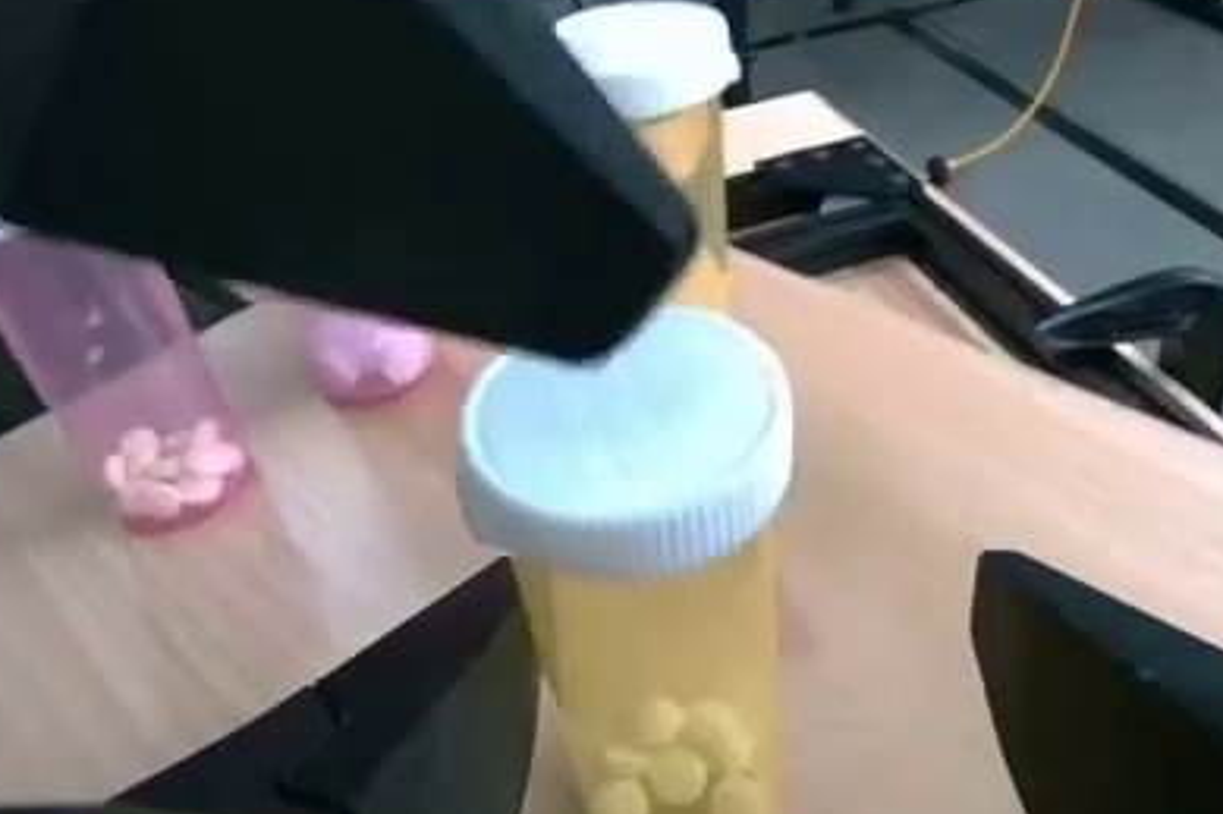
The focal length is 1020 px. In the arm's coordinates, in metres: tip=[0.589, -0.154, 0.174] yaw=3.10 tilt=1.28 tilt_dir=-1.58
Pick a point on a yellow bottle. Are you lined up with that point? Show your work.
Yellow bottle: at (630, 623)
Spot straight below the gripper: (782, 730)
Gap right in the picture ≈ -0.013 m
Gap up in the picture ≈ -0.018 m (measured in the arm's xy plane; from this camera angle, the point appears above the landing spot)
Picture right, in the arm's axes = (cos(yaw), sin(yaw)) = (cos(3.10), sin(3.10)) = (-0.999, 0.042)
Picture up, in the arm's axes = (-sin(yaw), cos(yaw)) = (-0.042, -0.999)
Move = gap right × picture right + gap up × picture up = -0.013 × (-0.999, 0.042) + (-0.018) × (-0.042, -0.999) = (0.014, 0.017) m
Target = tip + move = (0.589, -0.154) + (0.014, 0.017) = (0.603, -0.137) m
Distance to move = √(0.014² + 0.017²) = 0.022 m
Lined up (within 0.02 m)? 0.022 ≥ 0.02, so no
